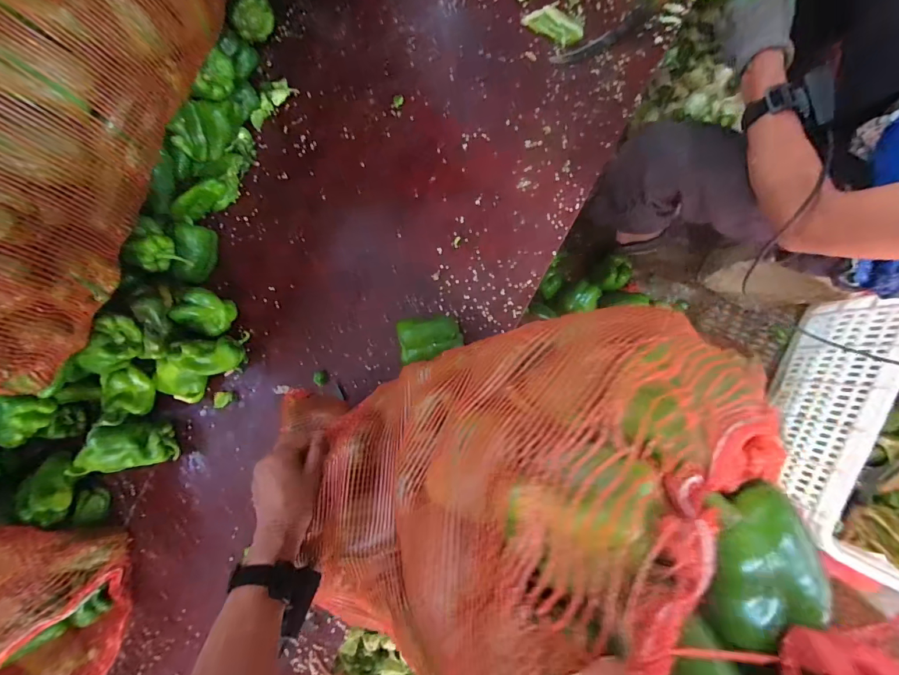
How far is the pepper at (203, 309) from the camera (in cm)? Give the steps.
Edge pixels: (176, 298), (232, 325)
Physical size ≈ 11.1 cm
Size in pixels = √((232 − 176)² + (325 − 298)²) = 62 px
Focal length ≈ 400 px
Depth = focal length × physical size ÷ size in pixels = 400 × 11.1 ÷ 62 = 71.6 cm
